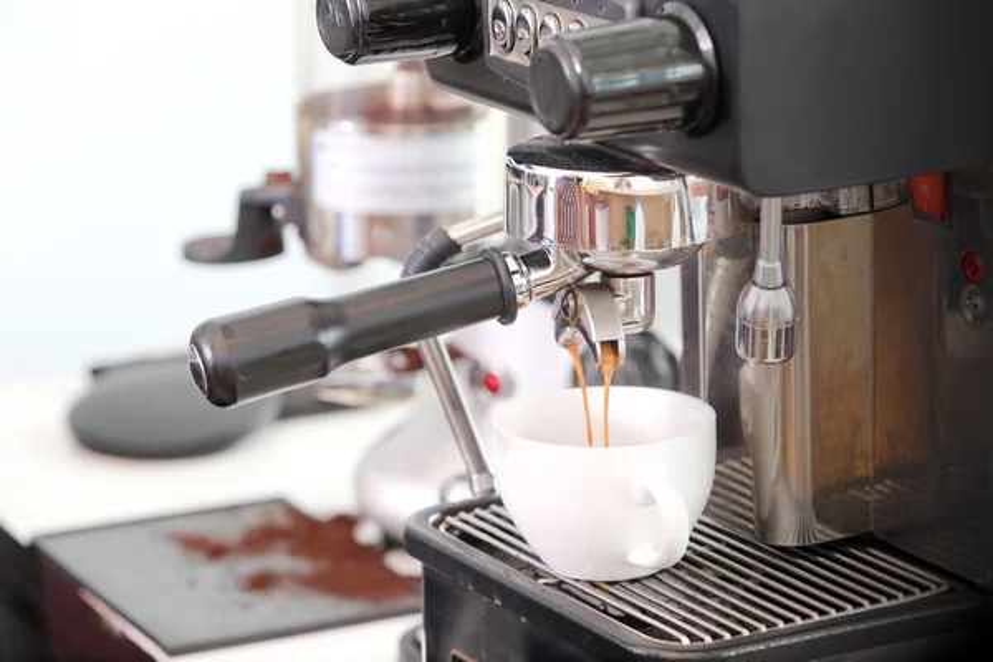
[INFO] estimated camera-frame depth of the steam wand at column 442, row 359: 45.2 in.
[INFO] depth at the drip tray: 39.5 in.
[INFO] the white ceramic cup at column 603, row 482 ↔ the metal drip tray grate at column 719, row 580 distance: 2.5 in.
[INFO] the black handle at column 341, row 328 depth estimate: 36.6 in.
